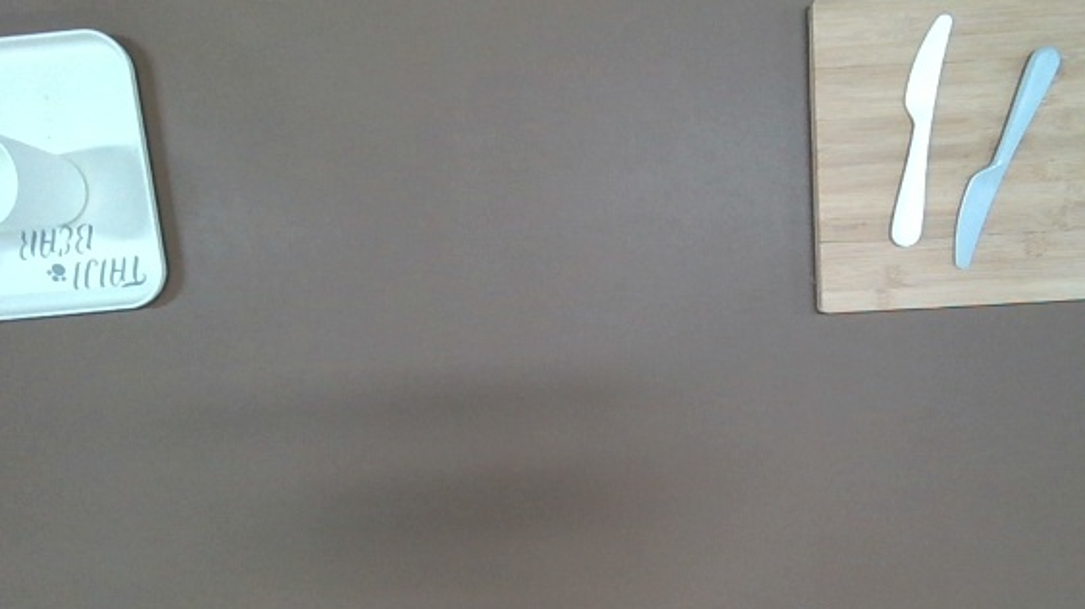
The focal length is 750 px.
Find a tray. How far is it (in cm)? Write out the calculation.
Location: (78, 261)
Edges: (82, 31), (82, 311)
Size in pixels = 311 - 31 = 280 px
Physical size ~ 22.3 cm
Distance from the camera = focal length * physical size / size in pixels = 750 * 22.3 / 280 = 59.7 cm
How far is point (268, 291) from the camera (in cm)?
61.3
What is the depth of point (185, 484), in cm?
63.5
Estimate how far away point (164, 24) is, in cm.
58.9
